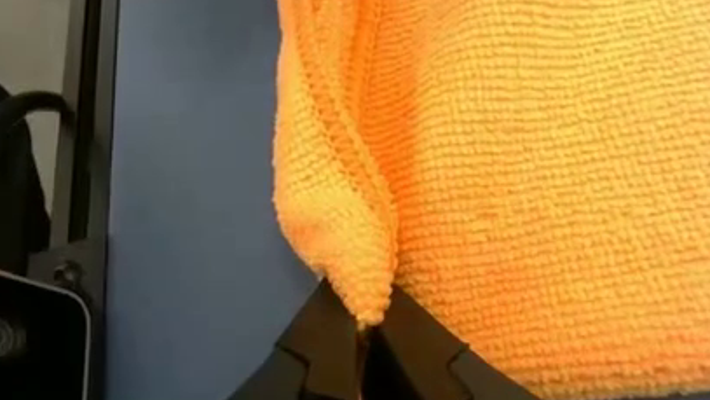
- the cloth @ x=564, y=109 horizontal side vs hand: right
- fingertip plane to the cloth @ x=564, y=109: 9mm
